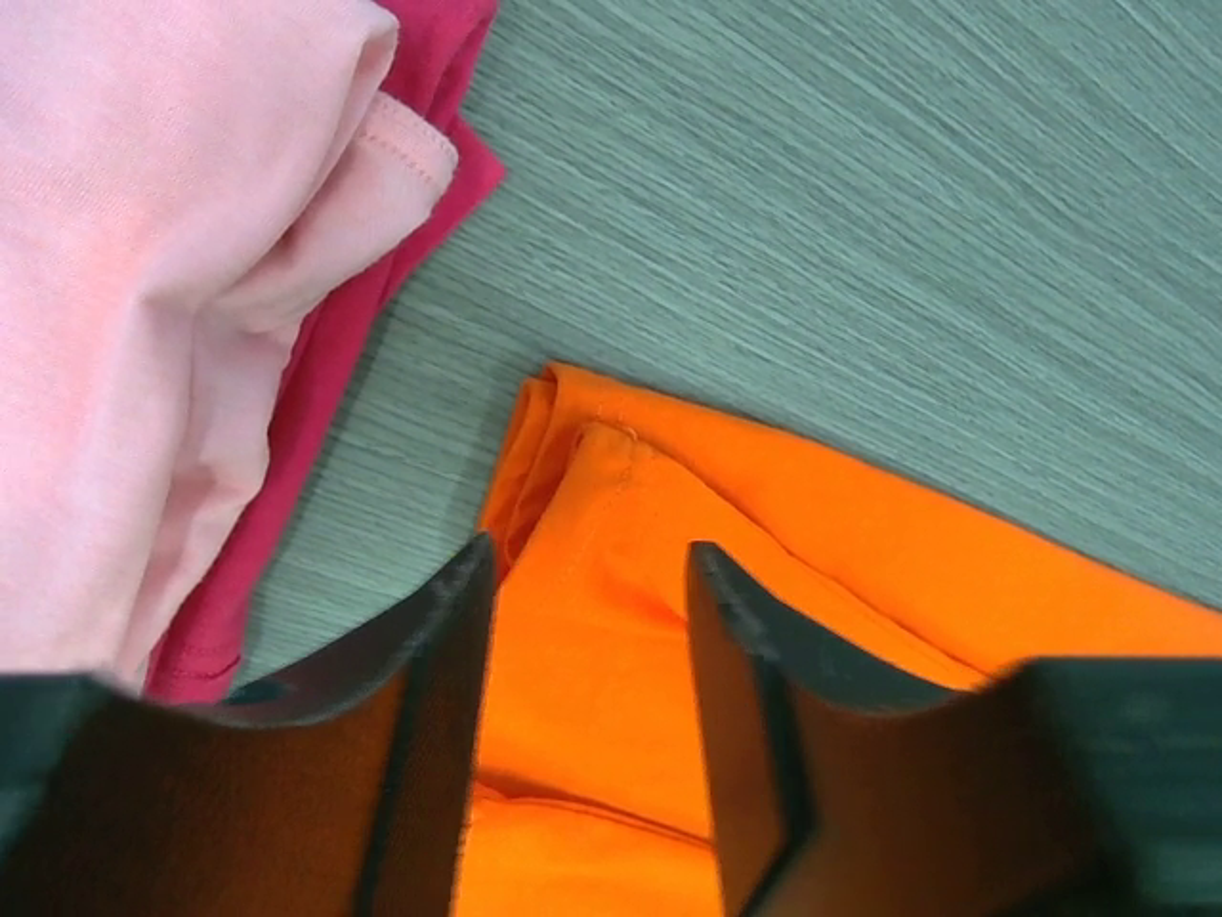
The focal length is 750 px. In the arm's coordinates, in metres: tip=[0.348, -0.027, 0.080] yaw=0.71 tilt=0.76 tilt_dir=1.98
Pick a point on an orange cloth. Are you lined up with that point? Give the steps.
Orange cloth: pixel (617, 476)
Spot straight below the gripper: (541, 499)
Gap right in the picture ≈ 0.019 m
Gap up in the picture ≈ 0.006 m
Picture right, in the arm's axes = (cos(yaw), sin(yaw)) = (cos(0.71), sin(0.71)) = (0.758, 0.652)
Picture up, in the arm's axes = (-sin(yaw), cos(yaw)) = (-0.652, 0.758)
Move = gap right × picture right + gap up × picture up = 0.019 × (0.758, 0.652) + 0.006 × (-0.652, 0.758) = (0.010, 0.017) m
Goal = tip + move = (0.348, -0.027) + (0.010, 0.017) = (0.358, -0.010) m
Length of the move = √(0.010² + 0.017²) = 0.01972 m
Lined up (within 0.02 m)? 0.01972 < 0.02, so yes
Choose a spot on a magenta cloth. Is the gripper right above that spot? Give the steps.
Magenta cloth: pixel (193, 667)
Spot straight below the gripper: (541, 499)
Gap right in the picture ≈ -0.087 m
Gap up in the picture ≈ -0.036 m
Picture right, in the arm's axes = (cos(yaw), sin(yaw)) = (cos(0.71), sin(0.71)) = (0.758, 0.652)
Picture up, in the arm's axes = (-sin(yaw), cos(yaw)) = (-0.652, 0.758)
Move = gap right × picture right + gap up × picture up = -0.087 × (0.758, 0.652) + (-0.036) × (-0.652, 0.758) = (-0.042, -0.084) m
Goal = tip + move = (0.348, -0.027) + (-0.042, -0.084) = (0.306, -0.111) m
Length of the move = √((-0.042)² + (-0.084)²) = 0.094 m
Lined up (within 0.02 m)? 0.094 ≥ 0.02, so no
